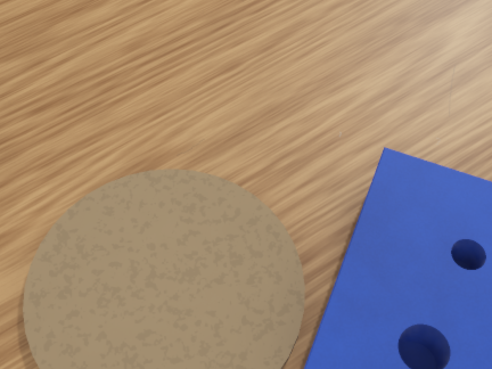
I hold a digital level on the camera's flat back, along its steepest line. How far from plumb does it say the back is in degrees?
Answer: 59
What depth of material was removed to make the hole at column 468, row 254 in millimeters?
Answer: 17
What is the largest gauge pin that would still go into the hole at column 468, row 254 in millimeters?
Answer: 12
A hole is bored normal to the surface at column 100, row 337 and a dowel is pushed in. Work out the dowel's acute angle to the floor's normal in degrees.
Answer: 0
